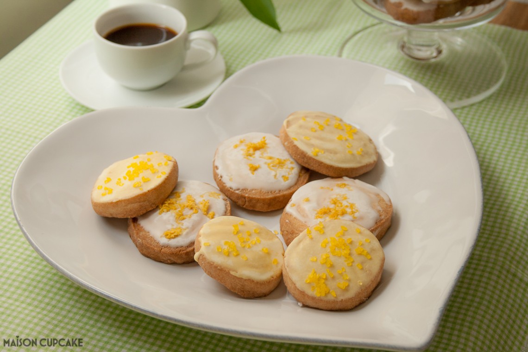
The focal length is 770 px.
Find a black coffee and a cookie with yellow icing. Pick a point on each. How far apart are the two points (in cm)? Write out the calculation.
Black coffee: at (140, 34), depth ~ 56.7 cm
Cookie with yellow icing: at (336, 205), depth ~ 45.9 cm
Difference in the image plane ~ 18.0 cm
Depth difference = 56.7 - 45.9 = 10.8 cm
Straight-line distance = sqrt(difference in the image plane**2 + depth difference**2) = sqrt(18.0**2 + 10.8**2) = 21.0 cm
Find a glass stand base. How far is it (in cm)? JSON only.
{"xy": [440, 73], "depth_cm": 59.9}
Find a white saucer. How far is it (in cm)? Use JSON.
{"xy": [116, 95], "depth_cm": 56.5}
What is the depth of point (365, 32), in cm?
64.3
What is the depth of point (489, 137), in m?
0.55
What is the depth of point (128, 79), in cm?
55.3
